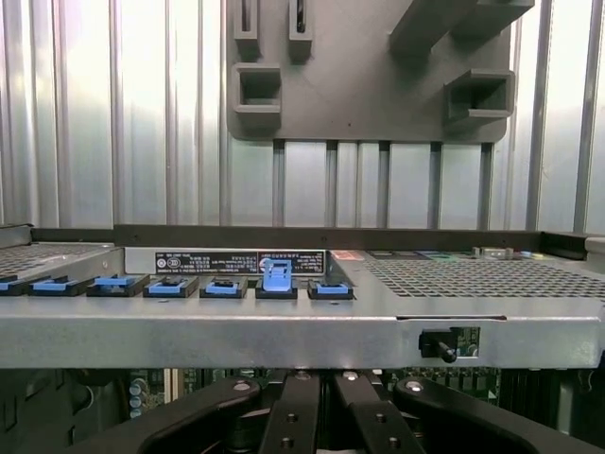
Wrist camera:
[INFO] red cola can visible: No
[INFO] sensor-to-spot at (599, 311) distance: 12.7 cm
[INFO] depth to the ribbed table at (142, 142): 27.4 cm
